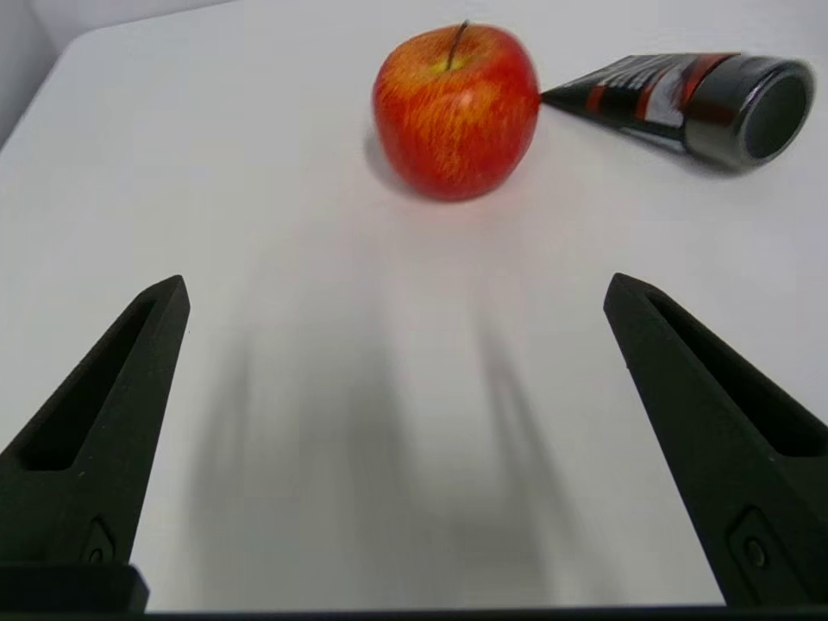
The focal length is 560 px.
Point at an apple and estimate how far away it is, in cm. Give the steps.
Pixel: (455, 84)
Edge pixels: (377, 131), (539, 93)
Apparent span = sqrt((539 - 377)^2 + (131 - 93)^2) = 166 px
Actual span ≈ 7.7 cm
Depth = focal length * actual span / apparent span = 560 * 7.7 / 166 = 26.0 cm
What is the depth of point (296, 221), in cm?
30.0
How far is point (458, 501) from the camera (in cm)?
18.8
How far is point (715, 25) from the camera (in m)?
0.363
